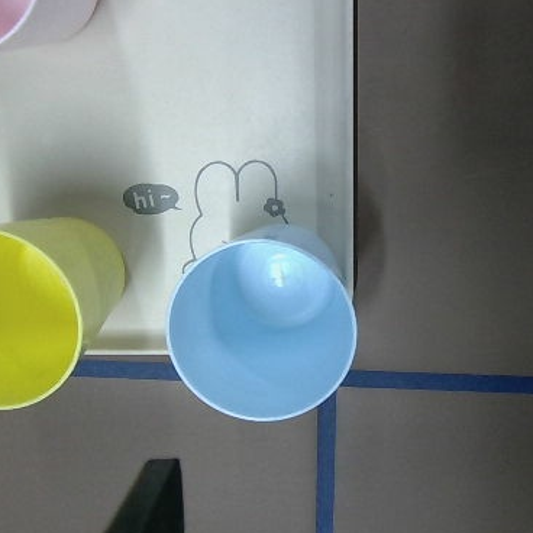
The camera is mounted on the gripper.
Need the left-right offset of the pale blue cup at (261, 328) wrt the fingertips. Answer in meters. left: 0.054
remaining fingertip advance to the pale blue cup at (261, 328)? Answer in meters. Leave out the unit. 0.180
